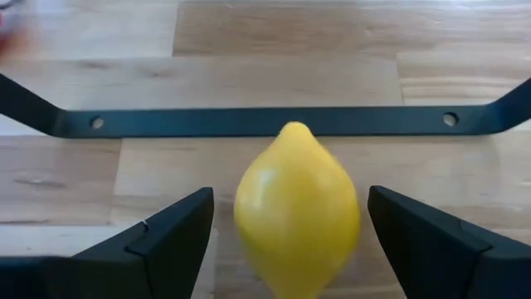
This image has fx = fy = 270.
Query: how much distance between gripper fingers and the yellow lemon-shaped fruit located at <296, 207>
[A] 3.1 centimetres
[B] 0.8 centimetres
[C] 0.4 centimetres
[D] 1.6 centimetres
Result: A
